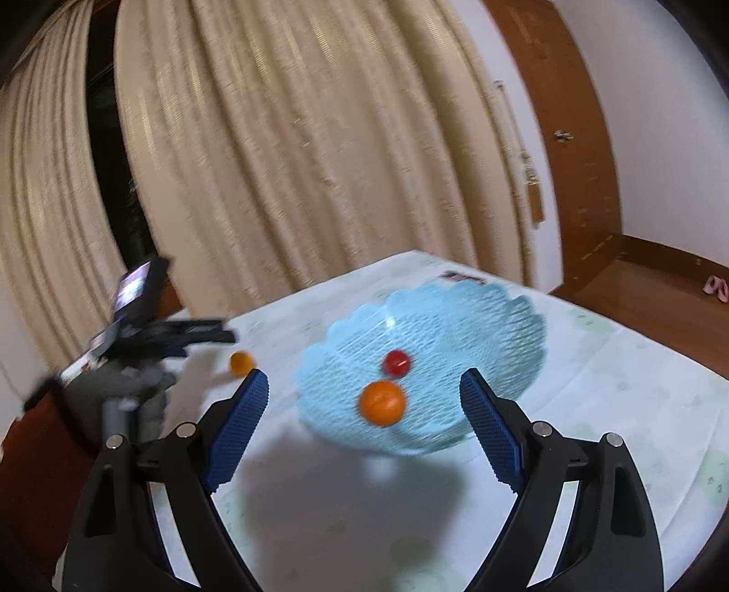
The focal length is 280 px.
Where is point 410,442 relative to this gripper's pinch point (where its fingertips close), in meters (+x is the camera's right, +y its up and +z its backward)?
(0.035, -0.070, -0.055)

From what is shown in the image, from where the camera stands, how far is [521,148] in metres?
0.97

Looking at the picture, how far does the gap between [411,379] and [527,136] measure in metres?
1.31

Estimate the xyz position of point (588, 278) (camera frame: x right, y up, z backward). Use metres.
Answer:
(1.509, 0.131, -1.402)

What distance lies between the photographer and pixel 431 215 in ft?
2.77

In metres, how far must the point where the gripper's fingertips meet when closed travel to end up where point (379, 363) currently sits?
0.17

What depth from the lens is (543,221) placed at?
1121 millimetres

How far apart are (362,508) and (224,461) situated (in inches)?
5.31

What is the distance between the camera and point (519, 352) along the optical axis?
0.20 metres

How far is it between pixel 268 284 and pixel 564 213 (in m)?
1.49

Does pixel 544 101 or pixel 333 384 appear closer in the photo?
pixel 333 384

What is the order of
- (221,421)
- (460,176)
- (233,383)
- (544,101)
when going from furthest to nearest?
(544,101), (460,176), (233,383), (221,421)

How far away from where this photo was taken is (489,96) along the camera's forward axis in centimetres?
69.2

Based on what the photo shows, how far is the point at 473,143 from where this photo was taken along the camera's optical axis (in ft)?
2.48

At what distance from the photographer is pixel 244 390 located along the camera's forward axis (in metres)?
0.09

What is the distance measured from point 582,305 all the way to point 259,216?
5.617ft

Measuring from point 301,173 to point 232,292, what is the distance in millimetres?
393

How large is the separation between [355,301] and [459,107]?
0.73 metres

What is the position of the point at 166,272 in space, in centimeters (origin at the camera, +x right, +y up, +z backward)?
(-20.6, 2.8, -24.5)

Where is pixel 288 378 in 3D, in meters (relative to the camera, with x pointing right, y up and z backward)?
(-0.093, -0.102, -0.340)

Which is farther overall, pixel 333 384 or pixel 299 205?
pixel 299 205

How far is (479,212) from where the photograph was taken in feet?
2.82

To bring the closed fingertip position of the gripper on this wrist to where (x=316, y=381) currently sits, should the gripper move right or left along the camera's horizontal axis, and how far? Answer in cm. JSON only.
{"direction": "left", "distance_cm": 4.1}

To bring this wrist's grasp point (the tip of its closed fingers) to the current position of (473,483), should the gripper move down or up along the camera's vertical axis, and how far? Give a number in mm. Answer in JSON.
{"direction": "down", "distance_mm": 85}

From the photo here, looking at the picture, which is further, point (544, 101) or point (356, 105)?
point (544, 101)

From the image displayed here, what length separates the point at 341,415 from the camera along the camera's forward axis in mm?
219

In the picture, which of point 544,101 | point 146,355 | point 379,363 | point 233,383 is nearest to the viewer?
point 146,355
